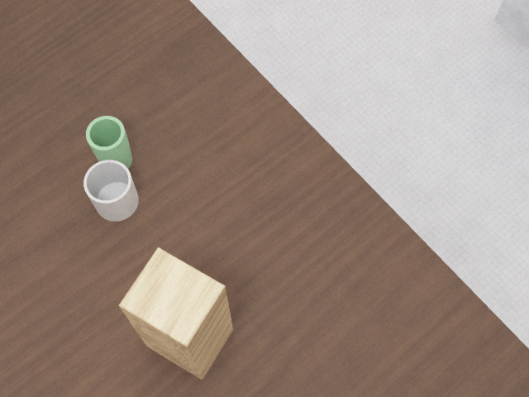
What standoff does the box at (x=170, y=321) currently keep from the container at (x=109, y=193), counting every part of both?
0.085 metres.
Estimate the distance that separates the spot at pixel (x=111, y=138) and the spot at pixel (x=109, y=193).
0.049 metres.
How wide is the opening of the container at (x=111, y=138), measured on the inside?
0.026 metres.
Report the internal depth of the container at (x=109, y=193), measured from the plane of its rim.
0.039 metres.
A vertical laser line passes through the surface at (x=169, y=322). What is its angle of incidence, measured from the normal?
0°.
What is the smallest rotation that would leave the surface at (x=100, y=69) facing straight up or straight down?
0°.
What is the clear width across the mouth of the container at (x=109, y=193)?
0.035 metres.
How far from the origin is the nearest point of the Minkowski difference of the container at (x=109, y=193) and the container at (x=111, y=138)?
0.004 metres.
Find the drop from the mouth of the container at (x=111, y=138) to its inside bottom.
0.049 metres.
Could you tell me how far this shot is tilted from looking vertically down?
23°.
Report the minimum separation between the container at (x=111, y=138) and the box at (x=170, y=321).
0.125 metres.
